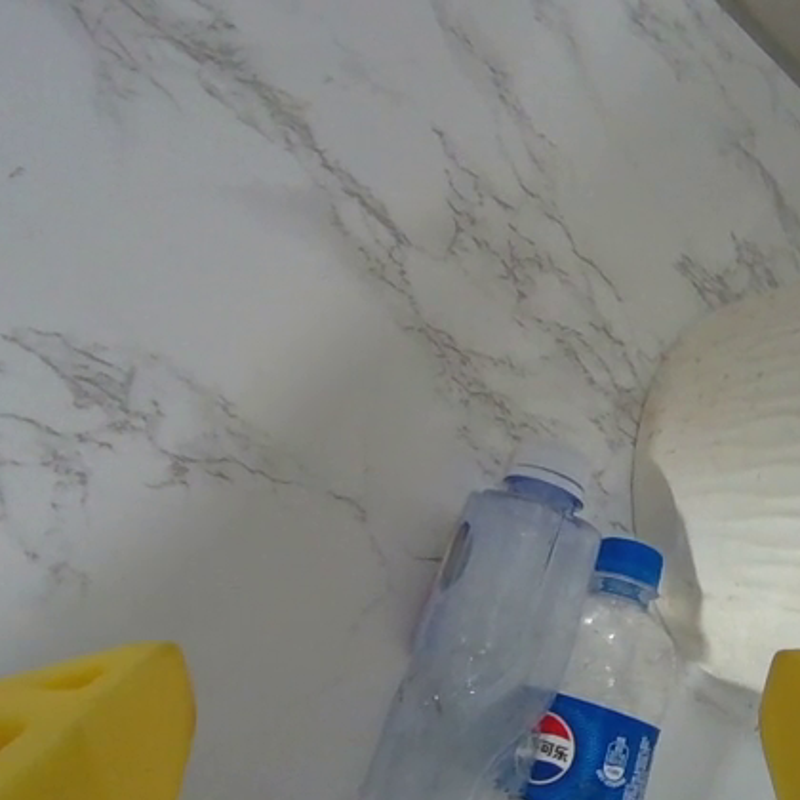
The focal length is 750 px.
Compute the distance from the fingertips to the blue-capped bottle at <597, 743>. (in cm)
20.3 cm
